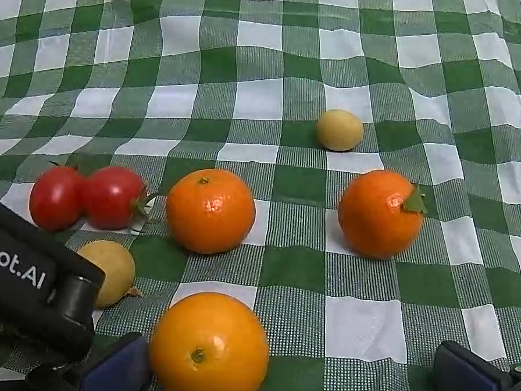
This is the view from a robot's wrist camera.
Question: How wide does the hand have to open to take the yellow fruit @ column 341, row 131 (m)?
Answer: 0.028

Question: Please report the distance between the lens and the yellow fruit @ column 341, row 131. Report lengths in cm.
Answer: 25.2

